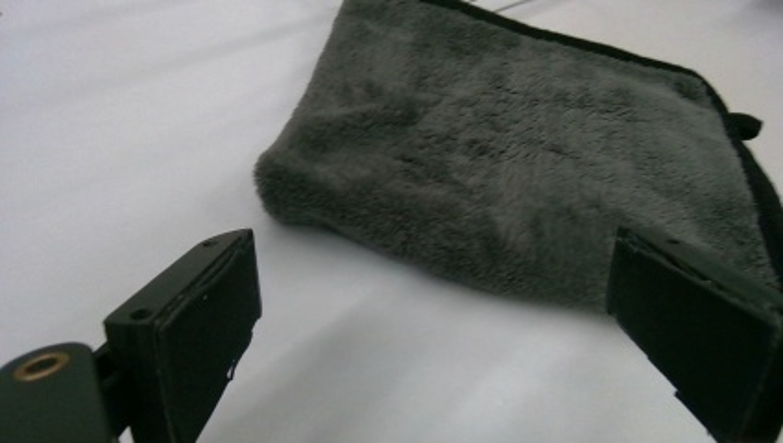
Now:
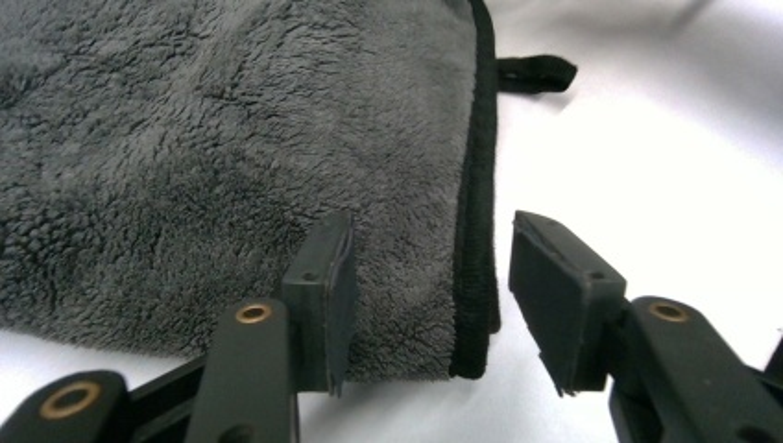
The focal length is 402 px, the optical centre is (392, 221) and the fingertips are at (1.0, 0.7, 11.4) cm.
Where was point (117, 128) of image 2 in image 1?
[489, 151]
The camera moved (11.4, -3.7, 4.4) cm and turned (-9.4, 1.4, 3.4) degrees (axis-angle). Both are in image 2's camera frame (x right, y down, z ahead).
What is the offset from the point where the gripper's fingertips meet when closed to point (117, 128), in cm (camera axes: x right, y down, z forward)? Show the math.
Match in image 1: (489, 151)
Lens distortion: small
Corrected for the turn = (489, 151) rotated by (9.4, -1.4, -3.4) degrees = (476, 75)
Shift in x = 476 - 117 = 359 px
Pixels from centre = 476 - 392 = 84 px
Depth = (focal length × move right - pixels from centre × move ahead) / shift = (402 × 11.4 - 84 × 4.4) / 359 = (4582.8 - 369.6) / 359 = 4213.2 / 359 = 11.7 cm
Right of the camera = (x - centre x) × depth / focal length = (117 - 392) × 11.7 / 402 = -8.0 cm
Down from the camera = (y - centre y) × depth / focal length = (128 - 221) × 11.7 / 402 = -2.7 cm
From the fingertips = (right, down, depth) - fingertips = (-8.0, -2.7, 11.7) - (1.0, 0.7, 11.4) = (-9.0, -3.4, 0.3) cm
Between the fingers? no
